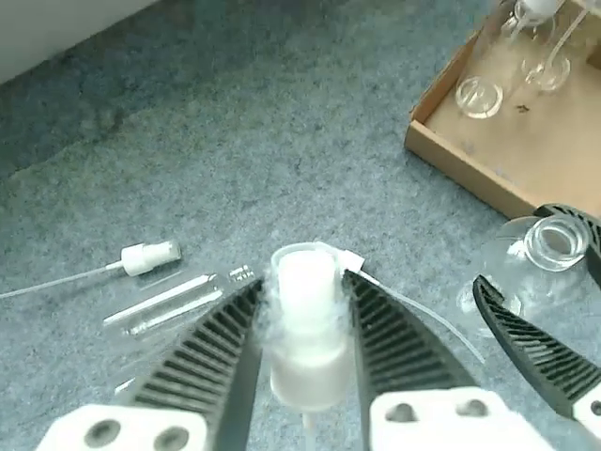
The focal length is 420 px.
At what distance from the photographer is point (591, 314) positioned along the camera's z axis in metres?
0.304

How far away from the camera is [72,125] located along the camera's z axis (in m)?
0.382

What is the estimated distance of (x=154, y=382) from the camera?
0.091m

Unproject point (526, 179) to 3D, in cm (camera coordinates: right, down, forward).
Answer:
(17.4, -3.4, 32.7)

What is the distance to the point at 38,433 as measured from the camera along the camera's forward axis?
32.6 cm

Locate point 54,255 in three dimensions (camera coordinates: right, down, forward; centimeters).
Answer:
(-20.6, 2.6, 35.8)

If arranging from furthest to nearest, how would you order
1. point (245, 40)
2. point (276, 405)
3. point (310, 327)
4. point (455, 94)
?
1. point (245, 40)
2. point (455, 94)
3. point (276, 405)
4. point (310, 327)

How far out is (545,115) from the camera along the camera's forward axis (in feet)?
1.103

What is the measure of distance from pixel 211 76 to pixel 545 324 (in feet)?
1.094

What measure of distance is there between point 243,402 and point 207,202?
0.883 ft

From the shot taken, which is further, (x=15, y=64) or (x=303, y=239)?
(x=15, y=64)

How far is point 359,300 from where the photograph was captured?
0.384ft

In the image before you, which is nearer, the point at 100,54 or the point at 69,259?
the point at 69,259

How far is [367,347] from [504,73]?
32.6cm

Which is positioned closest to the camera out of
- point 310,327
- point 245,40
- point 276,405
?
point 310,327

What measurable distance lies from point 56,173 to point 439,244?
33.0 cm

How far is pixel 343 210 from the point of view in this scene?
0.340 meters

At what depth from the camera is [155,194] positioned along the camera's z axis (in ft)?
1.181

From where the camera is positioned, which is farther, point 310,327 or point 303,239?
point 303,239

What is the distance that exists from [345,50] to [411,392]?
341 mm

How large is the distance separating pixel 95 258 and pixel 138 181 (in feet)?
0.240

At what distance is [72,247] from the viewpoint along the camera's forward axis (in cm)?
35.8

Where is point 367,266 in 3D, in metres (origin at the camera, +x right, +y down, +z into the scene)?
(0.052, 0.033, 0.328)
